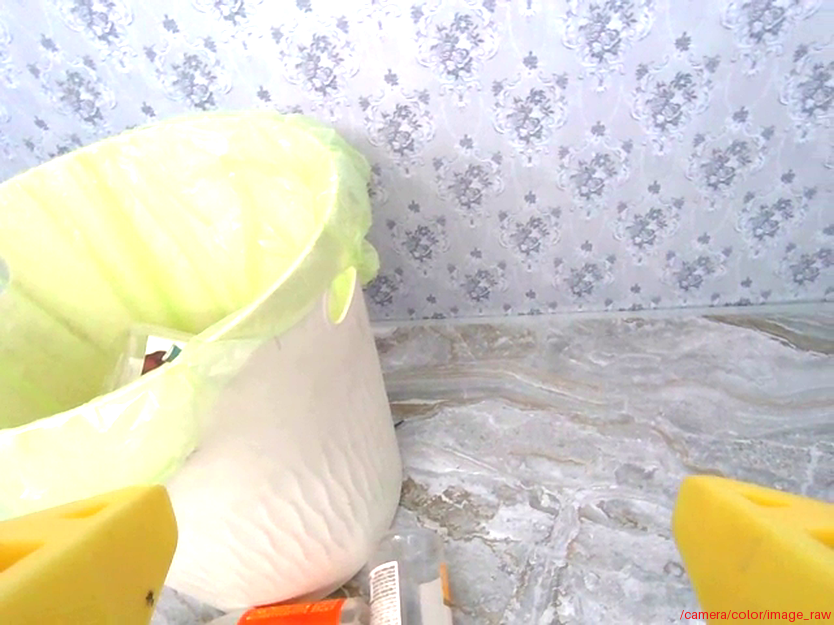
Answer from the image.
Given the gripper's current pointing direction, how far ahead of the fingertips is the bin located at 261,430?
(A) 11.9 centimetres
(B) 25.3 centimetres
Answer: A
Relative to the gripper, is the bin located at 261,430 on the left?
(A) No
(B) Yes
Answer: B
